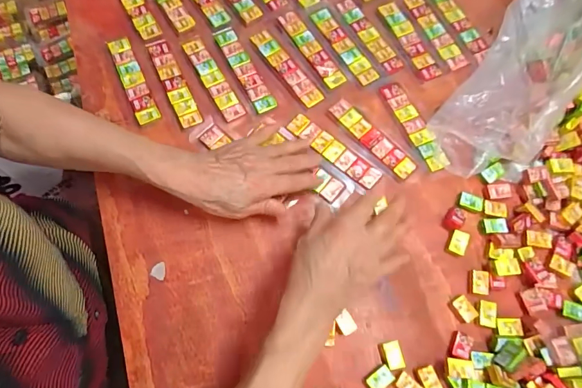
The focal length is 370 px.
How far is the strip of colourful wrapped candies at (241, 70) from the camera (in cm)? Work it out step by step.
Opposite edges: (220, 29), (269, 111)
True size ≈ 11.5 cm
Size in pixels = √((269 − 220)² + (111 − 29)²) = 96 px
Distance = focal length × true size ÷ size in pixels = 370 × 11.5 ÷ 96 = 44.3 cm
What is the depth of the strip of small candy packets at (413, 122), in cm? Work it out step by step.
Opposite edges: (387, 84), (441, 169)
True size ≈ 11.8 cm
Size in pixels = √((441 − 387)² + (169 − 84)²) = 101 px
Distance = focal length × true size ÷ size in pixels = 370 × 11.8 ÷ 101 = 43.2 cm
